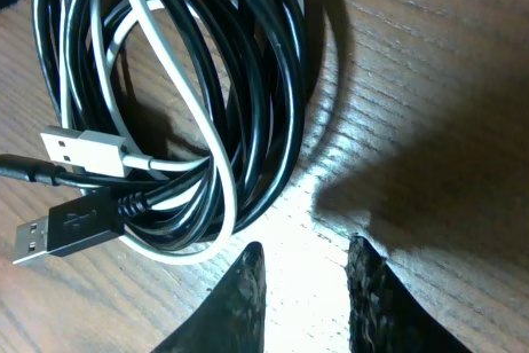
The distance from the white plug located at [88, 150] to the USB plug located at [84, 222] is 0.021 meters.
